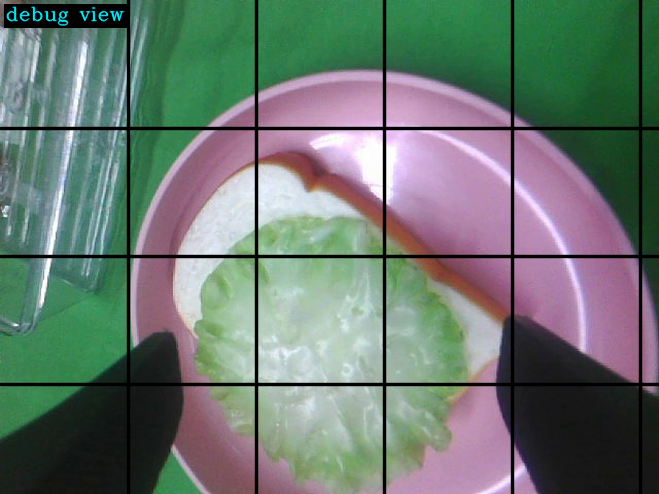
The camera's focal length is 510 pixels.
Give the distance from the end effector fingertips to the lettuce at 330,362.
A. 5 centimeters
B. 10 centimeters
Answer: B. 10 centimeters
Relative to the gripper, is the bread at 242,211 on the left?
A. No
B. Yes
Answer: B. Yes
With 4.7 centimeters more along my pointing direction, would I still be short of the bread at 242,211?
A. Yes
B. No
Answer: A. Yes
